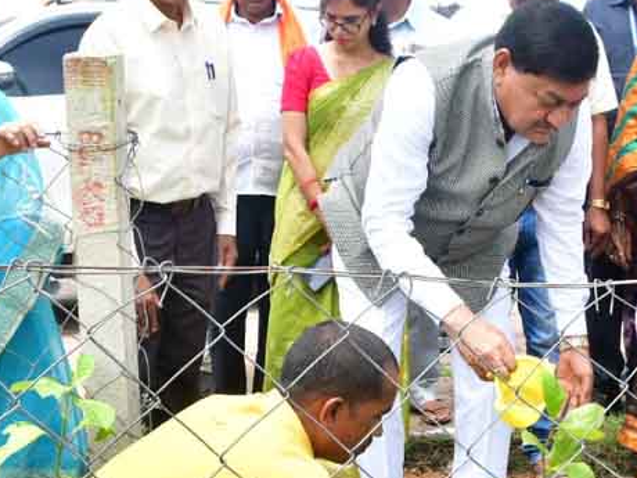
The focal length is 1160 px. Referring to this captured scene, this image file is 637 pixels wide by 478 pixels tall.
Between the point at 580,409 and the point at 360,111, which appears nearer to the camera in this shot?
the point at 580,409

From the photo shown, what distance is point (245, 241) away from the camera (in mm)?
4497

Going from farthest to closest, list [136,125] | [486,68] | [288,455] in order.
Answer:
[136,125], [486,68], [288,455]

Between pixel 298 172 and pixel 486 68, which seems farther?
pixel 298 172

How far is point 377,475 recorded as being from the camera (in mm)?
3269

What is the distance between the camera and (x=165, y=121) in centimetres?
390

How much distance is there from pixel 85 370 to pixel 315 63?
1774mm

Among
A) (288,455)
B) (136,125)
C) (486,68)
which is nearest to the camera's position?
(288,455)

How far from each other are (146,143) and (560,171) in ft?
4.60

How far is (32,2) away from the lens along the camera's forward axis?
386 inches

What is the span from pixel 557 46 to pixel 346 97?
1.36m

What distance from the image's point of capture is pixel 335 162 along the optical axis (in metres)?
3.27

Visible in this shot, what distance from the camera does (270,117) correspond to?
14.4 feet

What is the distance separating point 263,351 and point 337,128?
113cm

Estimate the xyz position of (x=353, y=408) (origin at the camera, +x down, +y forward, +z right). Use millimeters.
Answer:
(342, 2340, 71)

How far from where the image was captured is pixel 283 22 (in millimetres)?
4579

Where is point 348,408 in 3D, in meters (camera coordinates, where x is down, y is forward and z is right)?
(0.34, 2.34, 0.06)

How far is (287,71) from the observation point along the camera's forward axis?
4.08 metres

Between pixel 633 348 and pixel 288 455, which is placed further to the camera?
pixel 633 348

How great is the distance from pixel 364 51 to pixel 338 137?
32 centimetres

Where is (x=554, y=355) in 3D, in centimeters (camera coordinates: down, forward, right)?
(42, 418, 86)

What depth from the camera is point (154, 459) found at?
2.29 meters

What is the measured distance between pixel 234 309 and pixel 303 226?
707mm
